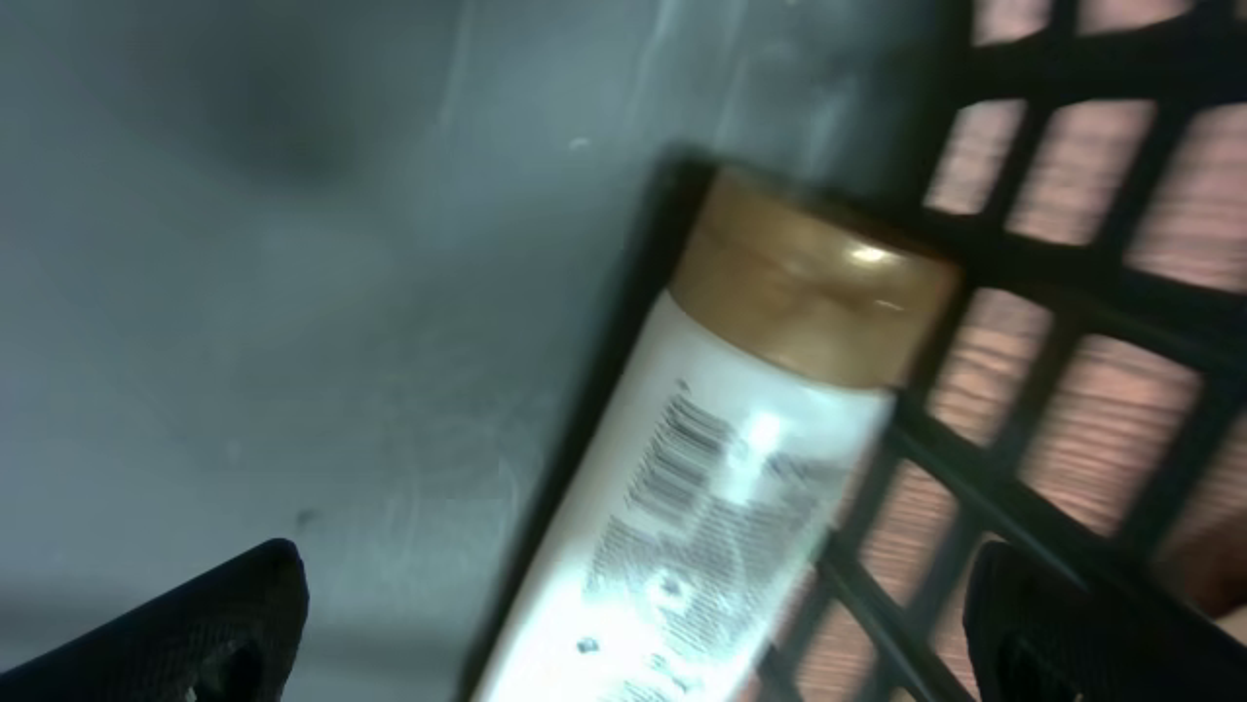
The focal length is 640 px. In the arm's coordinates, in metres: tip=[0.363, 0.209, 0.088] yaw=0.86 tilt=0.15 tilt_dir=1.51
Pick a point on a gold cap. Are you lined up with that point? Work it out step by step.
Gold cap: pixel (803, 285)
Going straight down, the gripper lands at: (591, 390)
Error right in the picture: about 0.037 m
Error up in the picture: about 0.035 m
Picture right, in the arm's axes = (cos(yaw), sin(yaw)) = (cos(0.86), sin(0.86)) = (0.652, 0.758)
Picture up, in the arm's axes = (-sin(yaw), cos(yaw)) = (-0.758, 0.652)
Move = error right * picture right + error up * picture up = 0.037 * (0.652, 0.758) + 0.035 * (-0.758, 0.652) = (-0.002, 0.051) m
Goal = tip + move = (0.363, 0.209) + (-0.002, 0.051) = (0.361, 0.260) m
Length of the move = sqrt((-0.002)^2 + 0.051^2) = 0.051 m
Lined up (within 0.02 m)? 0.051 >= 0.02, so no
